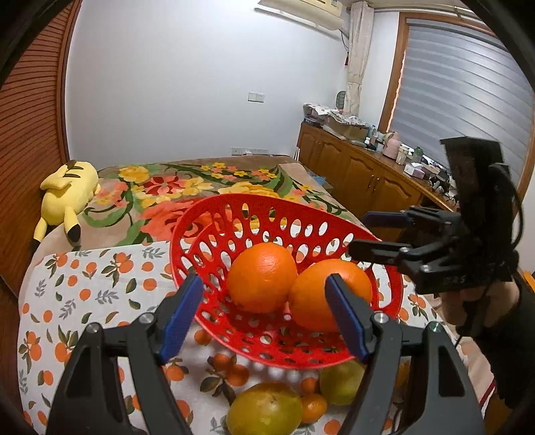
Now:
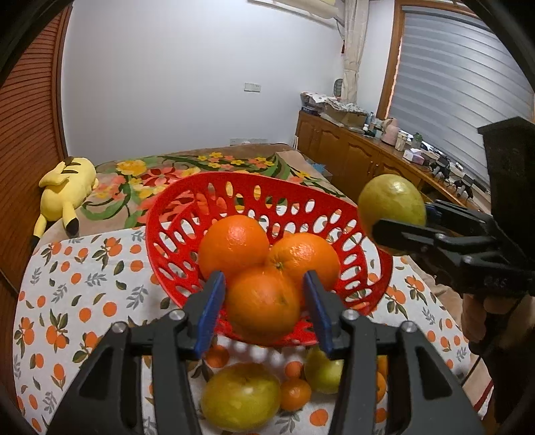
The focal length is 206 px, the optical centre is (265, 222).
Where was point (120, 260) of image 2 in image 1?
[132, 278]
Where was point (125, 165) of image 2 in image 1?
[128, 171]
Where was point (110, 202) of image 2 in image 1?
[112, 209]
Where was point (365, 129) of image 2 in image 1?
[367, 142]
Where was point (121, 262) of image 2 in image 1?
[133, 279]
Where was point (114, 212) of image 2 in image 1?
[116, 220]
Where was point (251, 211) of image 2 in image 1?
[265, 233]
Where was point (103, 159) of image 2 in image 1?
[103, 163]
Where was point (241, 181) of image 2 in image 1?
[257, 203]
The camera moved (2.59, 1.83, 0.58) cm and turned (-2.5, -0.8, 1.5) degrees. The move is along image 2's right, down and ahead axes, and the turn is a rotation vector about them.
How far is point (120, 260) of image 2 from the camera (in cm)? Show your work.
Same point in image 1: (132, 278)
Lens distortion: too large to triangulate
Estimated depth ≈ 24.0 cm
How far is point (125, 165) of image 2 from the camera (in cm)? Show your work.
Same point in image 1: (128, 171)
Lens distortion: too large to triangulate
Estimated depth ≈ 100.4 cm
